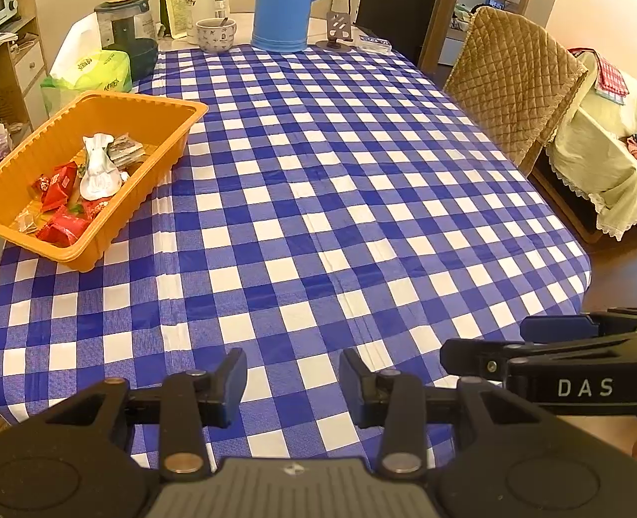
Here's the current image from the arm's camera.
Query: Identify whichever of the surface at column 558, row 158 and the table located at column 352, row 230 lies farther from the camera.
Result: Probably the surface at column 558, row 158.
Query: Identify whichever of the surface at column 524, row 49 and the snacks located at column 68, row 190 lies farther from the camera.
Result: Probably the surface at column 524, row 49.
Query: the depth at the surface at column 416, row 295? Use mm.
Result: Somewhere near 369 millimetres.
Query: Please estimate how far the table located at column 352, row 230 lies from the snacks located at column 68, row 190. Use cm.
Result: approx 34 centimetres
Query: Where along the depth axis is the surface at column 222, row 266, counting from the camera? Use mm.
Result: The surface at column 222, row 266 sits about 355 millimetres away.
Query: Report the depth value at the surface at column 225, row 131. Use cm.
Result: It's about 50 centimetres away.
